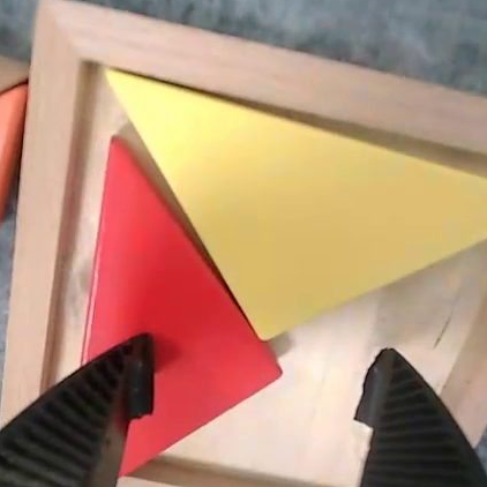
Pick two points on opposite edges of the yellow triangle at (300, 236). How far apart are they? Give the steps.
Actual size ≈ 5.0 cm
Opposite edges: (271, 335), (332, 133)
Size in pixels = sqrt((332 - 271)^2 + (335 - 133)^2) = 211 px
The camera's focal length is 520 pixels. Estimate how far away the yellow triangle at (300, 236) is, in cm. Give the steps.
Distance from the camera = focal length * actual size / size in pixels = 520 * 5.0 / 211 = 12.3 cm
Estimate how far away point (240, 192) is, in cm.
11.7
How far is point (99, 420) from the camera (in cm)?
9.7
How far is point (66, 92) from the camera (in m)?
0.110
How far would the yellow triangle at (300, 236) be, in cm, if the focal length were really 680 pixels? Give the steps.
Distance from the camera = focal length * actual size / size in pixels = 680 * 5.0 / 211 = 16.1 cm
